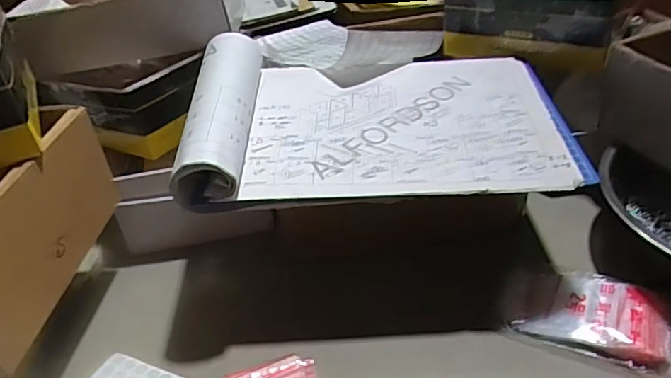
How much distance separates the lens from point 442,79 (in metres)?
0.559

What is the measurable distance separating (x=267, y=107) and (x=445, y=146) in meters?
0.175

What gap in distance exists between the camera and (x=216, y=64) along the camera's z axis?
51.5 cm

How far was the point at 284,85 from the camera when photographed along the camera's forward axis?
0.553 metres

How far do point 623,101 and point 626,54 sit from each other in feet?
0.153

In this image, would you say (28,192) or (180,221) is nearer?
(28,192)

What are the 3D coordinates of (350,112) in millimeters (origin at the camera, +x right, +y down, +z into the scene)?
(15, -73, 511)

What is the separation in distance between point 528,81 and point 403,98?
0.440ft

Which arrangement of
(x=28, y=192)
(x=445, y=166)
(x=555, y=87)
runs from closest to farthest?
(x=28, y=192), (x=445, y=166), (x=555, y=87)

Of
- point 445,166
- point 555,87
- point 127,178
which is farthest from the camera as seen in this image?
point 555,87

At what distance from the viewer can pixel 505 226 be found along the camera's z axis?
53.6 centimetres

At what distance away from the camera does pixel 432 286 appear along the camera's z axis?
47.6cm

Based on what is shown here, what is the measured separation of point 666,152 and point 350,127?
11.88 inches

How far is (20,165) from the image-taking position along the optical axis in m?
0.389

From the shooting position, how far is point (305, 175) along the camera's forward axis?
435 mm

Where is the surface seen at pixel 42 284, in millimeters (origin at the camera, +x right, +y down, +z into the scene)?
(-221, 72, 404)

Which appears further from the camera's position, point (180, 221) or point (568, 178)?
point (180, 221)

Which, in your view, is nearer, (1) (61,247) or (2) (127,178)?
(1) (61,247)

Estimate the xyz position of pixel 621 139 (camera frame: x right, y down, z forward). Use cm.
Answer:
(29.2, -5.1, 54.6)

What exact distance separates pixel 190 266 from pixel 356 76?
264mm

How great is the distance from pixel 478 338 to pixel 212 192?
0.248m

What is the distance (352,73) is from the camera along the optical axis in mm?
574

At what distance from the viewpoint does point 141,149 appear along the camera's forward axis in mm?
549
